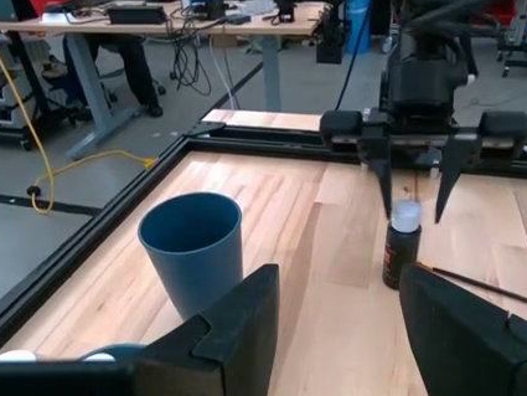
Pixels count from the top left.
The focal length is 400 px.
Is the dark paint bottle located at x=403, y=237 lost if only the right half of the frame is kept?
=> no
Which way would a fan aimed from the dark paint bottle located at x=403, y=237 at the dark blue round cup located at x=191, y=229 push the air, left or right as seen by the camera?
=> left
